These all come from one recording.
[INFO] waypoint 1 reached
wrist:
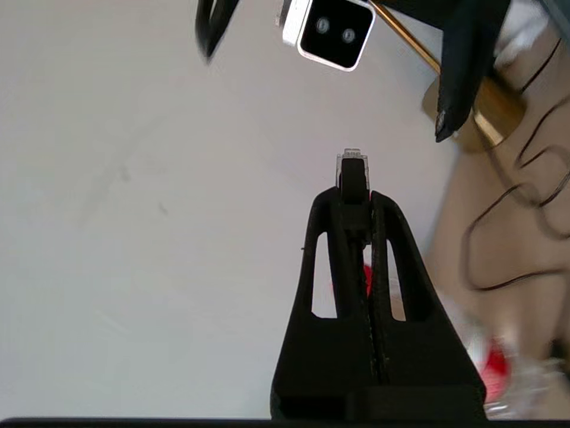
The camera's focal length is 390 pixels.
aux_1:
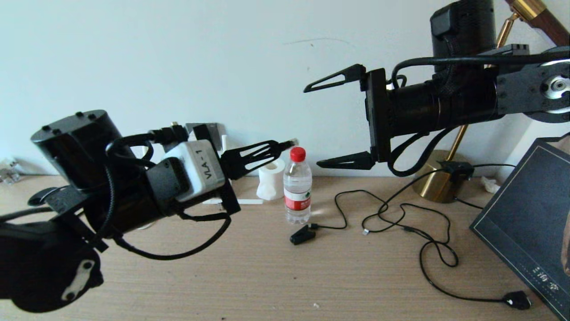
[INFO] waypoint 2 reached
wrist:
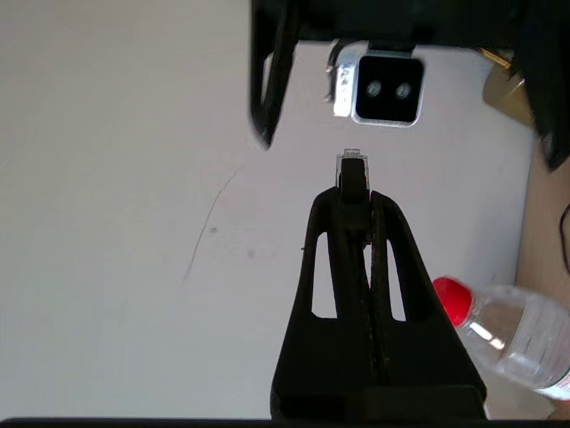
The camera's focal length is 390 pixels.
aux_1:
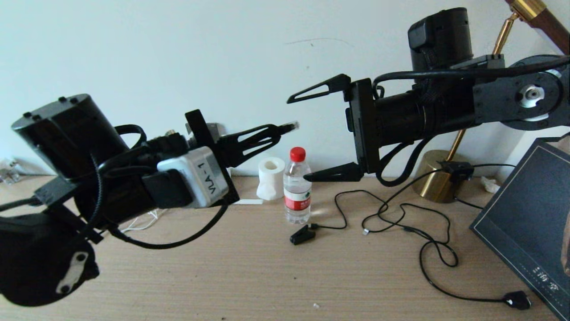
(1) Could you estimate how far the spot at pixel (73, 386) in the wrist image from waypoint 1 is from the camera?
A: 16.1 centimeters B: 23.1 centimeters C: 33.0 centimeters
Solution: C
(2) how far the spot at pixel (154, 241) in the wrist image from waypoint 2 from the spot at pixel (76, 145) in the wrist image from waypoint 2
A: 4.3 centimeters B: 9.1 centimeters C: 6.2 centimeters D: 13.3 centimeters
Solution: D
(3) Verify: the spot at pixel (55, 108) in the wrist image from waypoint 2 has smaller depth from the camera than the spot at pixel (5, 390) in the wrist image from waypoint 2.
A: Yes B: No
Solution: B
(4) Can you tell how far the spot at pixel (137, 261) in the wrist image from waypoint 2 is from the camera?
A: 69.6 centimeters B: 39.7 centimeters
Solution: B
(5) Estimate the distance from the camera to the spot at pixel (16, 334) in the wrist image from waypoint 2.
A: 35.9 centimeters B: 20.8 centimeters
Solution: A
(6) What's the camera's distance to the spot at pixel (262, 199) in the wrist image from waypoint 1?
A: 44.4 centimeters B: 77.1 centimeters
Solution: A
